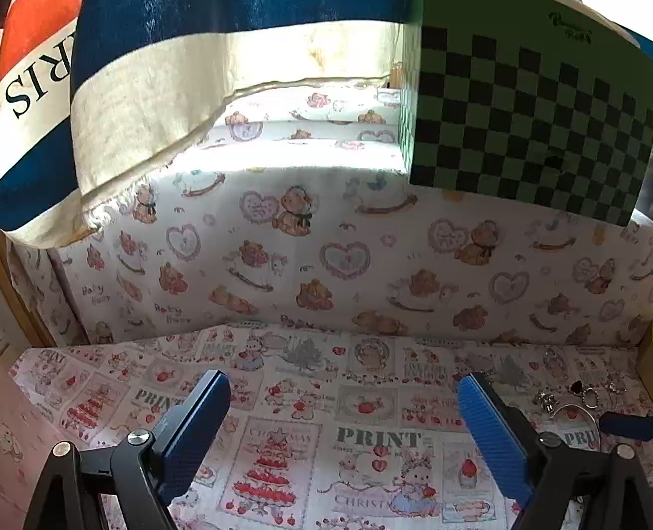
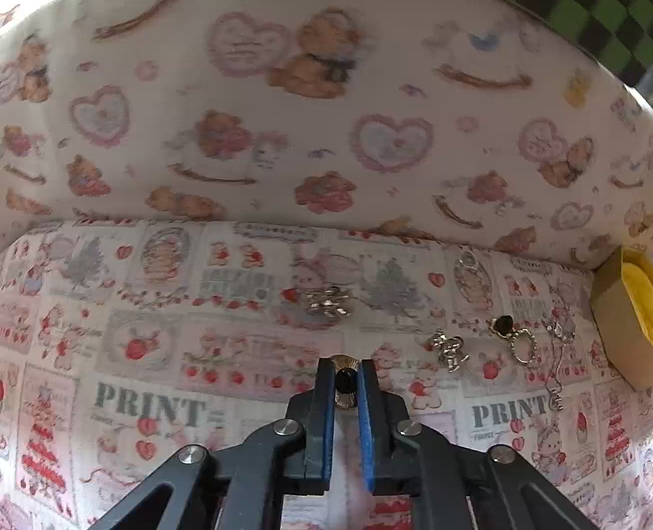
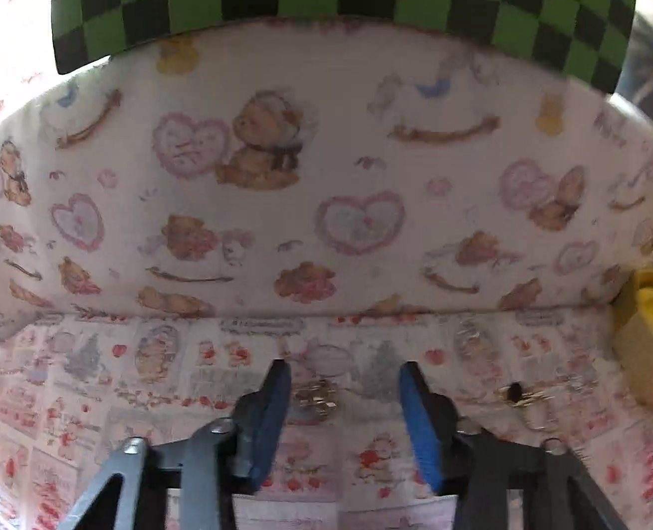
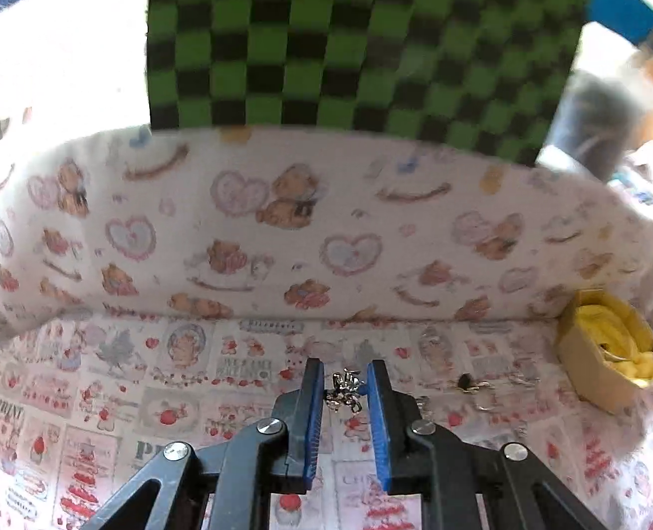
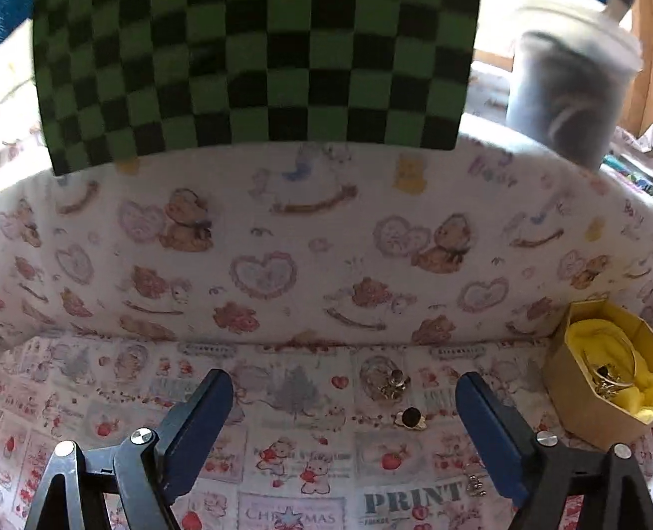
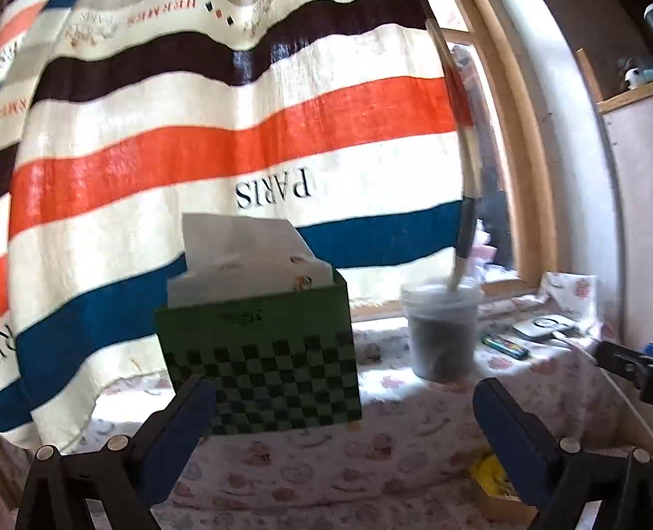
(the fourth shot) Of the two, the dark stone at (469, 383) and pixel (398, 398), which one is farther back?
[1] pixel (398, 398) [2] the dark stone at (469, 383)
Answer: 2
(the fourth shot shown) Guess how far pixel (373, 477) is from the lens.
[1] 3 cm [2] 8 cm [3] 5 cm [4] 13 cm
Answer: 4
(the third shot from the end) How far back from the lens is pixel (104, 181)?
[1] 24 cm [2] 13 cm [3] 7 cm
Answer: 2
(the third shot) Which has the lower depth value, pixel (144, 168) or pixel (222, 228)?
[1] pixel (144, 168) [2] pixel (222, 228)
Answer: 1
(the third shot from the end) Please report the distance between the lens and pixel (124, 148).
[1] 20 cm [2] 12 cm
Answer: 2
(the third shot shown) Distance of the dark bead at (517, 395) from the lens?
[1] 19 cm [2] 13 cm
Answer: 2
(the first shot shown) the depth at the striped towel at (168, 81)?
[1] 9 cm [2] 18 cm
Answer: 1
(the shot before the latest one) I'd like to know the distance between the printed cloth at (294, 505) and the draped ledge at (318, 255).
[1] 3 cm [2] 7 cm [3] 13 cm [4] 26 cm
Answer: 3
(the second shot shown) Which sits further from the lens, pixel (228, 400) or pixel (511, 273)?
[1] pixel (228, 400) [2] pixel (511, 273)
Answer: 2
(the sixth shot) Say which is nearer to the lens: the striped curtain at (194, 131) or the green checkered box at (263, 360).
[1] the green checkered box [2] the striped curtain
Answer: 1
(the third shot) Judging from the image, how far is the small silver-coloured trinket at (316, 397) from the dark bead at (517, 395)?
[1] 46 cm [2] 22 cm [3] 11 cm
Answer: 3
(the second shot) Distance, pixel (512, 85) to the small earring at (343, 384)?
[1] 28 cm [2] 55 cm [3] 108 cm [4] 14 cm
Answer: 4
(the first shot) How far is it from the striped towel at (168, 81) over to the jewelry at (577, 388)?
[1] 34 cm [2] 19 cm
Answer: 1
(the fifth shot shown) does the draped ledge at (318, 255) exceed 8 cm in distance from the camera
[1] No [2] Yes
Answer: 2
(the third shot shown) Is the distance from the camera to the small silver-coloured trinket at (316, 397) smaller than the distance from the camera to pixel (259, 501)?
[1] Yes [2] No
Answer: 2
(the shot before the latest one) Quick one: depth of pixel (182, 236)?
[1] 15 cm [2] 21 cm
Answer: 1
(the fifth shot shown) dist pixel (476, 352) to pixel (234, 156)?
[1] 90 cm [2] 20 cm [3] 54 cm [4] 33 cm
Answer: 2
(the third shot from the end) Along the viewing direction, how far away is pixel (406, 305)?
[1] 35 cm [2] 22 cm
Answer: 2
